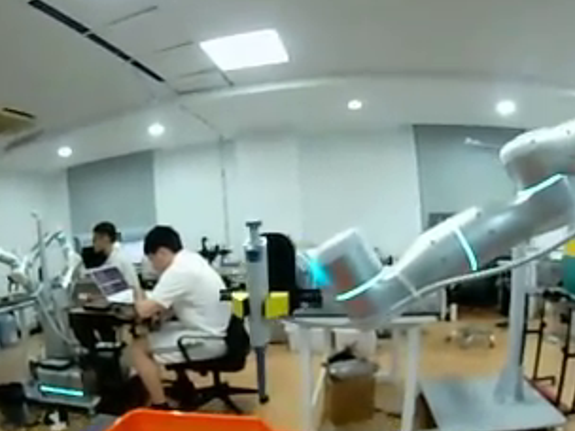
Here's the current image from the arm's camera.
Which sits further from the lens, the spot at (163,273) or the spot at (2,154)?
spot at (2,154)
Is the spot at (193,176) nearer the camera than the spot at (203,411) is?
no
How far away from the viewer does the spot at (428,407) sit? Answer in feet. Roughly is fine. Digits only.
7
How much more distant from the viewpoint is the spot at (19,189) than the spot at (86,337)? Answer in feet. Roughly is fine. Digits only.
7
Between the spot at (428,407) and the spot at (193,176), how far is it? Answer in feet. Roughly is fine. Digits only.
15
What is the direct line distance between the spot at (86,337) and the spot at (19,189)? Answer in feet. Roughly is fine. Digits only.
11
